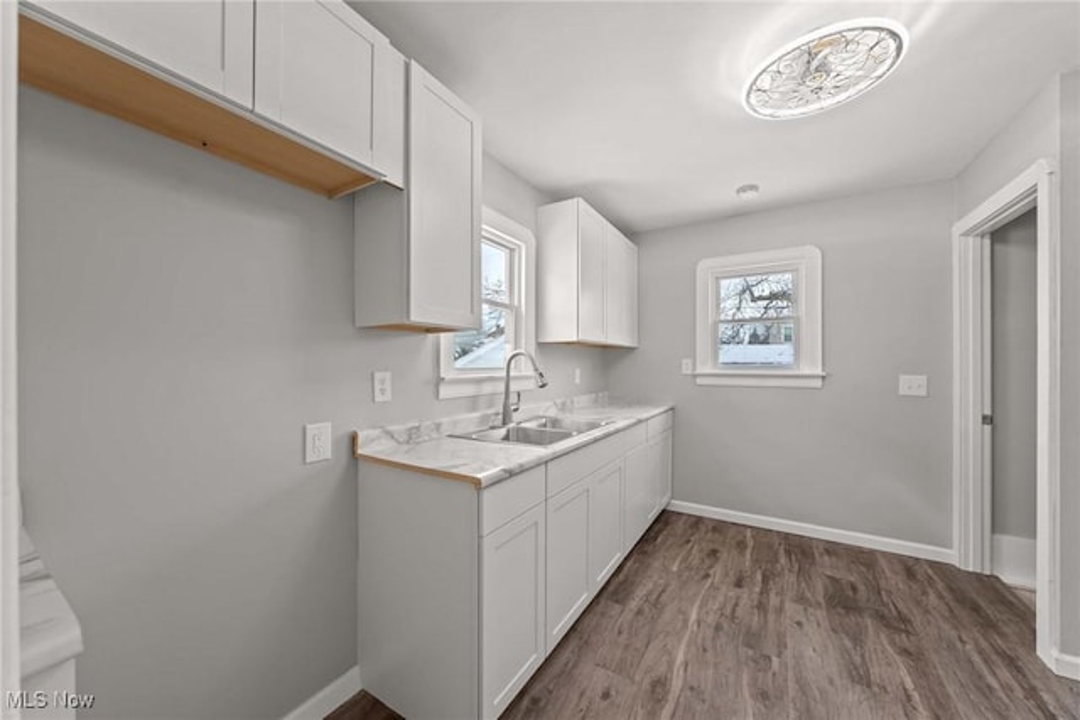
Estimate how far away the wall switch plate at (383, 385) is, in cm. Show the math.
Edge pixels: (381, 370), (382, 402)
True span: about 13.0 cm
Apparent span = sqrt((382 - 381)^2 + (402 - 370)^2) = 32 px
Focal length: about 430 px
Distance = focal length * true span / apparent span = 430 * 13.0 / 32 = 174.7 cm
